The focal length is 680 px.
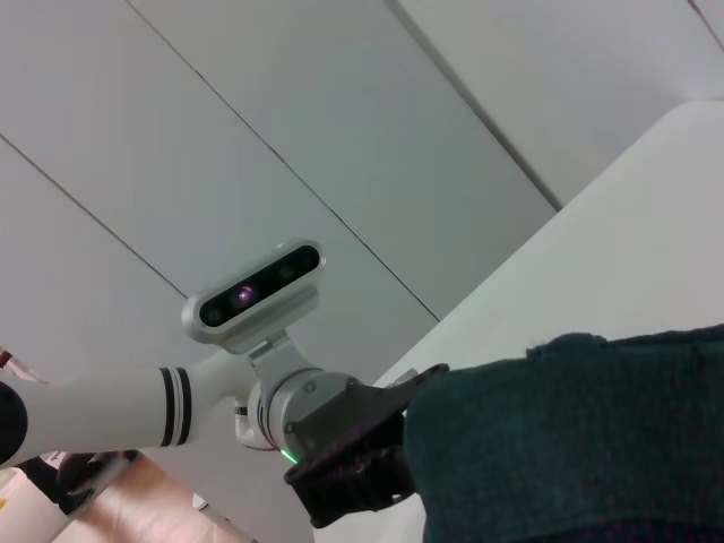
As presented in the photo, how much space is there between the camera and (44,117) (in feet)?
4.496

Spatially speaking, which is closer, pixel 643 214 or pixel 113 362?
pixel 643 214

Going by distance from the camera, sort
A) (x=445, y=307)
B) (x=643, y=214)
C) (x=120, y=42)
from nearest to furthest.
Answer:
1. (x=643, y=214)
2. (x=120, y=42)
3. (x=445, y=307)

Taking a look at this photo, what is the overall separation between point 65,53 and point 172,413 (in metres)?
1.113

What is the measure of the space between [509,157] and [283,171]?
1.601ft

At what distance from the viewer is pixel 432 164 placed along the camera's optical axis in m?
1.474

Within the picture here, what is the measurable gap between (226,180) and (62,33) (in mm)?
408

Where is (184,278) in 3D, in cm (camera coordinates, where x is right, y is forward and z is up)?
(-40.4, 150.3, -0.9)

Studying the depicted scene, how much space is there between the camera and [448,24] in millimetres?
1154

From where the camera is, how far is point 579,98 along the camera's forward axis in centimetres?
95.2

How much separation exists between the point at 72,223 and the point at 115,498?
185.2 centimetres

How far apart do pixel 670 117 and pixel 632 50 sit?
3.27 inches

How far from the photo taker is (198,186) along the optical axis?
144.3cm

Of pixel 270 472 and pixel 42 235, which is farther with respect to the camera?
pixel 270 472

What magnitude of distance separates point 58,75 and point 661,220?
3.895 ft

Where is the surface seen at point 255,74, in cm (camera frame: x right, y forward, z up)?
(-23.0, 138.2, 40.3)

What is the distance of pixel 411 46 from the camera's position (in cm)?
139.2

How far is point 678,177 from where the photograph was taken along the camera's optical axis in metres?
0.640

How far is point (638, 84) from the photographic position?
0.793 metres

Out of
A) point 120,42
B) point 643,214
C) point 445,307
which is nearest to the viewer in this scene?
point 643,214

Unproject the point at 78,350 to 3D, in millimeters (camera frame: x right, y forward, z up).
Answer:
(-645, 1532, -167)

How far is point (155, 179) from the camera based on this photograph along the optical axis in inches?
56.28
